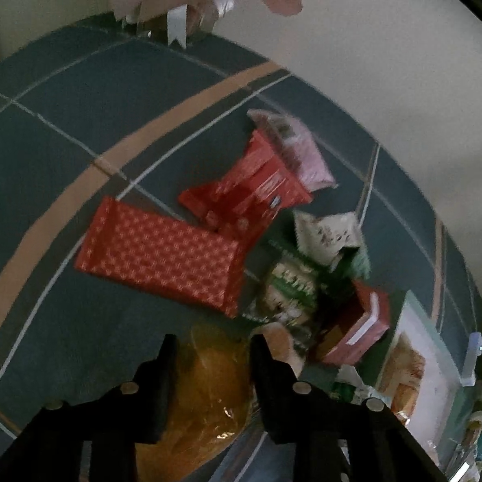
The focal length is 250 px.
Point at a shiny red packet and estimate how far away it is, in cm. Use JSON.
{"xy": [151, 252], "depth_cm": 16.9}
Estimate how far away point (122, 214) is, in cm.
17.1
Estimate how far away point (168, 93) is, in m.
0.223
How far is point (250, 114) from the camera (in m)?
0.220
